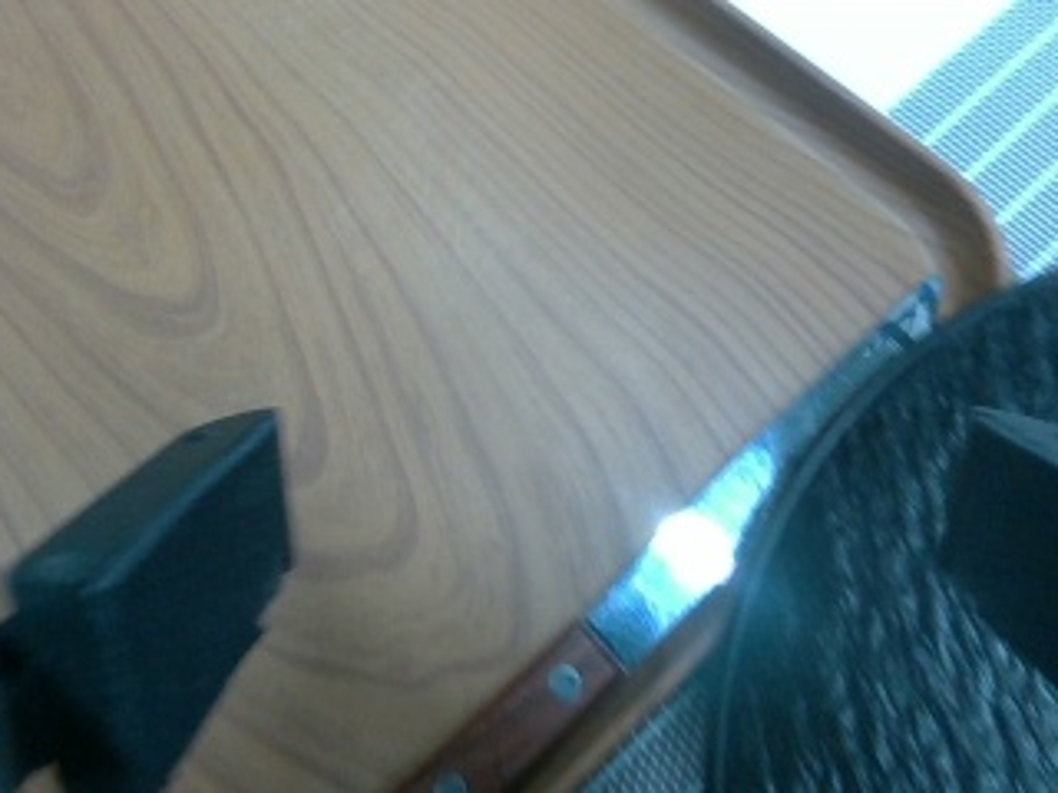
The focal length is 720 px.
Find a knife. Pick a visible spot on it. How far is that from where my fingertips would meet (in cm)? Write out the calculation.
Where the fingertips would meet: at (604, 437), depth ~ 11.2 cm
Knife: at (682, 569), depth ~ 14.4 cm
Forward = object depth - fingertip depth = 14.4 - 11.2 = 3.2 cm
Right of the fingertips ~ 1.8 cm
Down from the fingertips ~ 2.9 cm
Distance = sqrt(forward**2 + right**2 + down**2) = sqrt(3.2**2 + 1.8**2 + 2.9**2) = 4.7 cm
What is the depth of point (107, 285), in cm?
16.9
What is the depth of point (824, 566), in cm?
12.5
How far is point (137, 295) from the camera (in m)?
0.168
